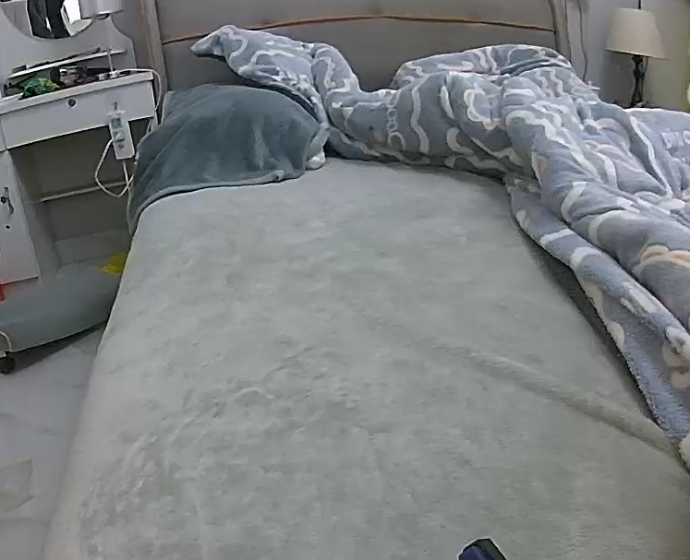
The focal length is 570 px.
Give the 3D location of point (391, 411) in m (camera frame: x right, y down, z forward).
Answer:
(0.036, 0.096, 0.414)

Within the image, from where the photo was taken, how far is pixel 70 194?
1833mm

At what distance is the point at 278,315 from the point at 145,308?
163 mm

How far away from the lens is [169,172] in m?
1.110

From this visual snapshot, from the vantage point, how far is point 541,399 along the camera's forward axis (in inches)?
16.63

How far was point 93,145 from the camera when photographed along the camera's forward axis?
5.769 feet

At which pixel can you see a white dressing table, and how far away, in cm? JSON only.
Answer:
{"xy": [43, 133], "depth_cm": 151.9}

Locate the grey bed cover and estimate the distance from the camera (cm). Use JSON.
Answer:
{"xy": [320, 456], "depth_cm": 36.8}

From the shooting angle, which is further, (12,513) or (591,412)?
(12,513)

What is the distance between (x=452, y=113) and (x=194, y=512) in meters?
0.909

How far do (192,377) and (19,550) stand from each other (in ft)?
2.035

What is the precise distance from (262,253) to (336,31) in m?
1.311

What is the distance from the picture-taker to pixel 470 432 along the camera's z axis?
1.274 feet

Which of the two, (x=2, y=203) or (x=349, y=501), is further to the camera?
(x=2, y=203)

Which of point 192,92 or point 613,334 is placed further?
point 192,92

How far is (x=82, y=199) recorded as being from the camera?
186.5cm

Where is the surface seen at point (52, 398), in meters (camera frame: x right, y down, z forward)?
(-0.681, 0.264, 1.180)

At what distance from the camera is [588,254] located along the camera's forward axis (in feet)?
1.902

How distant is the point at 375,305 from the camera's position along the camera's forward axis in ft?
1.893
